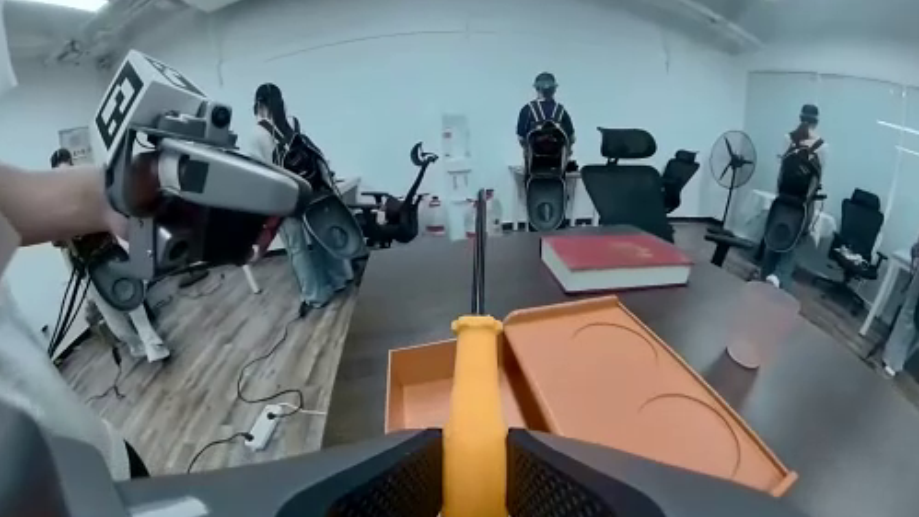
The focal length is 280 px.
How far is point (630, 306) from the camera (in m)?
0.43
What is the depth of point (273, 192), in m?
0.13
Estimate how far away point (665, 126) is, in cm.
270.5
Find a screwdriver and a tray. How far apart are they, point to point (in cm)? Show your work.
Screwdriver: at (472, 424), depth ≈ 10.3 cm
Tray: at (435, 387), depth ≈ 28.9 cm
Difference across the image ≈ 6.6 cm
Depth difference = 28.9 - 10.3 = 18.6 cm
Distance = √(difference across the image² + depth difference²) = √(6.6² + 18.6²) = 19.7 cm
